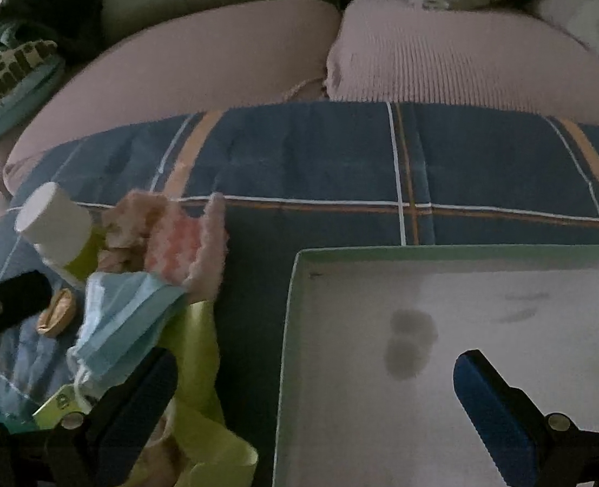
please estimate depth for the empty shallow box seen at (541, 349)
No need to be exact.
Approximately 166 millimetres.
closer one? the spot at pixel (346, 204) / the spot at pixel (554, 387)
The spot at pixel (554, 387).
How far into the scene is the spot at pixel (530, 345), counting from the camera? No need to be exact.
Approximately 170 millimetres.
